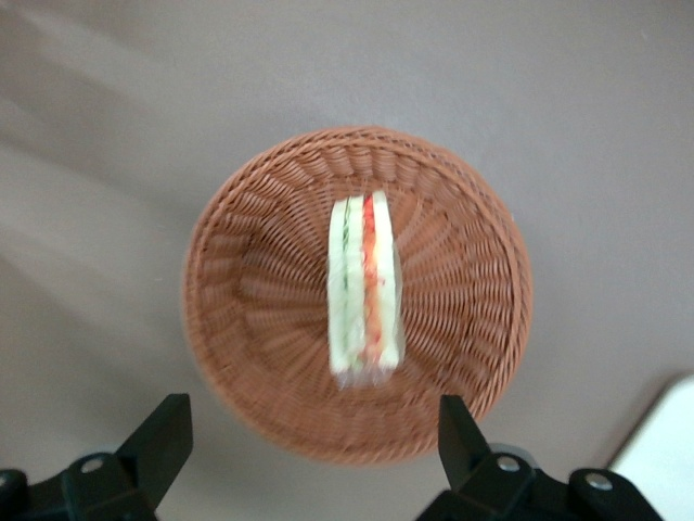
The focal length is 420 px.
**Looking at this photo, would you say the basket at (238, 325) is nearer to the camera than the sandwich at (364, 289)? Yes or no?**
No.

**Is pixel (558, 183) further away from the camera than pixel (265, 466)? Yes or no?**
No.

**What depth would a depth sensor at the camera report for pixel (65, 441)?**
I'd estimate 447 mm.

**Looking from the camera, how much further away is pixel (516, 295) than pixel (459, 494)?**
I'd say 247 mm.

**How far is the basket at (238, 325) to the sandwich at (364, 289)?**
Just about 154 mm.

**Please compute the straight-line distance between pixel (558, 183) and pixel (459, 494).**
Roughly 355 mm in a straight line.

